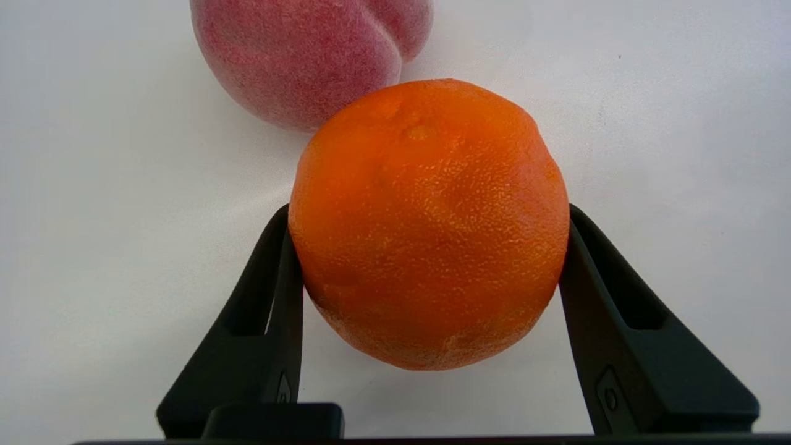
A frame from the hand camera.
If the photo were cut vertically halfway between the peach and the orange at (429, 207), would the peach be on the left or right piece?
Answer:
left
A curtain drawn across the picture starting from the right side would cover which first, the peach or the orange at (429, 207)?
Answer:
the orange
